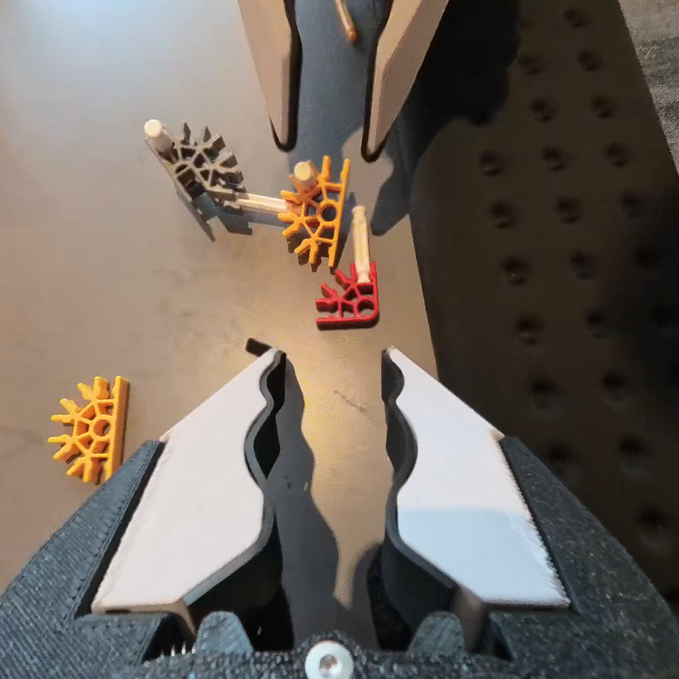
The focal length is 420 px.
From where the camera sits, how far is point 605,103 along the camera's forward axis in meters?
0.175

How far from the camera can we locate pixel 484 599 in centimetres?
5.7

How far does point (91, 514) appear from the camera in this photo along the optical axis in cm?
7.2

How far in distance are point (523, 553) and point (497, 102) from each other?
166mm

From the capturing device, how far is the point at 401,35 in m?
0.131

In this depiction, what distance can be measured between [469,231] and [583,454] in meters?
0.083

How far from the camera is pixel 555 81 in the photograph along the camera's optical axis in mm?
178

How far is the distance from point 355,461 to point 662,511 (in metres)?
0.095

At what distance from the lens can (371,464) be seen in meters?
0.146

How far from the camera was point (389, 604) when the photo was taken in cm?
12.8

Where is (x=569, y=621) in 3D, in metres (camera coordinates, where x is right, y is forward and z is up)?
(0.033, 0.054, -0.041)

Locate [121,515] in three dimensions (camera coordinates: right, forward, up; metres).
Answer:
(-0.039, 0.071, -0.033)

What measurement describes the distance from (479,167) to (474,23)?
0.067 m

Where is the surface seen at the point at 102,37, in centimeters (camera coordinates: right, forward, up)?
(-10.9, 21.7, 13.4)

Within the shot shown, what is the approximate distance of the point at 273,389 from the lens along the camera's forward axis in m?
0.119

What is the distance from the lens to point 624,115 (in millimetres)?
172
